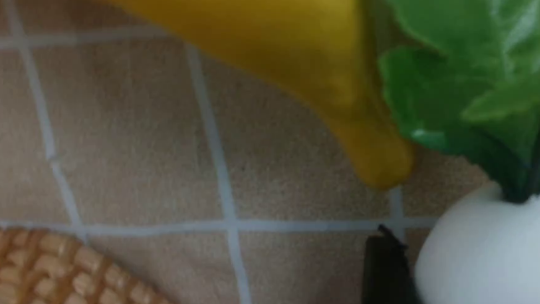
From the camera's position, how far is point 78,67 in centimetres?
13.7

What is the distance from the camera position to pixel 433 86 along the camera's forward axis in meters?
0.083

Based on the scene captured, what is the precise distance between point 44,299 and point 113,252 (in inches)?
0.98

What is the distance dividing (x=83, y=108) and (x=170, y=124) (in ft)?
0.075

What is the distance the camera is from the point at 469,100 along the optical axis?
80mm

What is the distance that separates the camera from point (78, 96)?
140 millimetres

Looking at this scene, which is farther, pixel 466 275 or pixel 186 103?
pixel 186 103

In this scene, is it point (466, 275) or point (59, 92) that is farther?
point (59, 92)

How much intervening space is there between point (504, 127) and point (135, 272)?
0.365 feet

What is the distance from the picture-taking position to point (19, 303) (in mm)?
131

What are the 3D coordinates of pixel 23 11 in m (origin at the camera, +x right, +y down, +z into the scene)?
(-0.057, -0.033, 0.133)

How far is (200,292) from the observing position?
15.4cm

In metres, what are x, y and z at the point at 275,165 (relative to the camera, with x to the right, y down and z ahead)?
(0.001, 0.003, 0.133)

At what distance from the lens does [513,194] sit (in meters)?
0.088

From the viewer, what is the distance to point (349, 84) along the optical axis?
91 millimetres

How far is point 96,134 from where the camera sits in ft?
0.472

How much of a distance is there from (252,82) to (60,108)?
52 mm

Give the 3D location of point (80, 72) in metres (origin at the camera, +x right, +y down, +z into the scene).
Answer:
(-0.045, -0.019, 0.137)

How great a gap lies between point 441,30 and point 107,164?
0.318ft

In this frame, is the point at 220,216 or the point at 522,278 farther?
the point at 220,216
